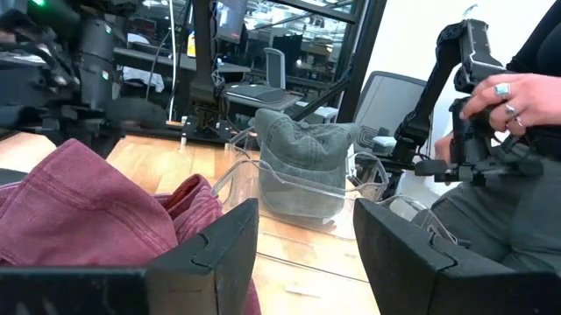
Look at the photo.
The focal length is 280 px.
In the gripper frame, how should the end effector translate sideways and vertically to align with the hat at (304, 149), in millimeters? 23 millimeters right, 83 millimeters down.
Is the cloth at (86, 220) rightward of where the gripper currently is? No.
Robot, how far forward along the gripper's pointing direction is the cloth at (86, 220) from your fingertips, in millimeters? 82 millimeters.
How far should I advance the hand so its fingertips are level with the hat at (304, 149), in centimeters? 34 centimeters.
